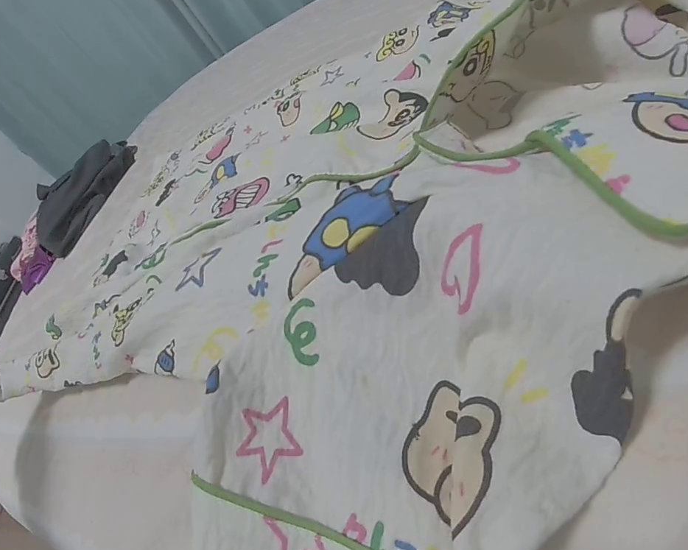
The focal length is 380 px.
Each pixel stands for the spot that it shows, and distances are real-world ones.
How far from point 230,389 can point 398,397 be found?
64 mm

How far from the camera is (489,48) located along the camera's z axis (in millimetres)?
152

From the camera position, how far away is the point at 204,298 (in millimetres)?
181

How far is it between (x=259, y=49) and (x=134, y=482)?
1002 mm

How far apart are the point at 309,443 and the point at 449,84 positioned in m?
0.15

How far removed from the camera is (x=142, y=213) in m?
0.46

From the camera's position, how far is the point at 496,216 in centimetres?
9.1

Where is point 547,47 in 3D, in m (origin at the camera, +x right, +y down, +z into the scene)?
(0.084, -0.110, 0.152)

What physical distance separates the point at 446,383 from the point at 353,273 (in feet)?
0.14

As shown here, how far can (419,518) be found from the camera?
8.6cm

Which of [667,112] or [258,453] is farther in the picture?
[258,453]

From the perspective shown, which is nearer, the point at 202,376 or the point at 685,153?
the point at 685,153

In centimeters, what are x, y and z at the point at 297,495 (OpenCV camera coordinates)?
(-1.8, 6.7, 10.9)

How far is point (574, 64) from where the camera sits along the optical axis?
147mm

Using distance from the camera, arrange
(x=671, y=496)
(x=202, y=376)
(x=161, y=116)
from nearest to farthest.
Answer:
(x=671, y=496), (x=202, y=376), (x=161, y=116)

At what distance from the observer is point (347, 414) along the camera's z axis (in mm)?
106

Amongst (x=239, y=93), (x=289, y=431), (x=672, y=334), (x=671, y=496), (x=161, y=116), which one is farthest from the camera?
(x=161, y=116)

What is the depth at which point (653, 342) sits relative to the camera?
0.08 m

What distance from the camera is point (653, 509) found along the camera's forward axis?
0.05m

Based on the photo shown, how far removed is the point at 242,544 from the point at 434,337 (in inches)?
3.76

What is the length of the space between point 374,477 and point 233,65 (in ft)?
3.67

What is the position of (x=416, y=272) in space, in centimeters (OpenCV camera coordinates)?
(2.0, -0.1, 10.5)

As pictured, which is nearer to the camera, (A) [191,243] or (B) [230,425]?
(B) [230,425]
